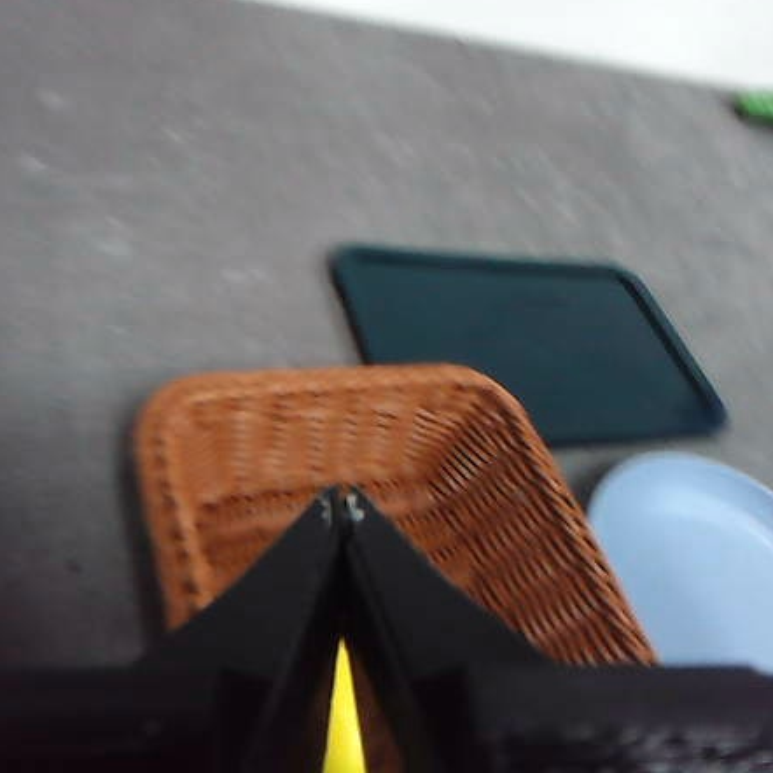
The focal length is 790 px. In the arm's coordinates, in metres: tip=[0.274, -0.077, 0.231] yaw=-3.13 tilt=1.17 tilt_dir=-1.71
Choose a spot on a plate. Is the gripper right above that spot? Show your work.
Plate: pixel (735, 581)
Going straight down, the gripper lands: below the image
Gap right in the image: about 0.322 m
Gap up in the image: about 0.163 m
Image right, in the arm's axes = (cos(yaw), sin(yaw)) = (cos(-3.13), sin(-3.13)) = (-1.000, -0.012)
Image up, in the arm's axes = (-sin(yaw), cos(yaw)) = (0.012, -1.000)
Move = gap right * image right + gap up * image up = 0.322 * (-1.000, -0.012) + 0.163 * (0.012, -1.000) = (-0.320, -0.167) m
New position = tip + move = (0.274, -0.077) + (-0.320, -0.167) = (-0.046, -0.244) m
Distance to move = sqrt((-0.320)^2 + (-0.167)^2) = 0.361 m
Lined up (within 0.02 m)? 0.361 >= 0.02, so no
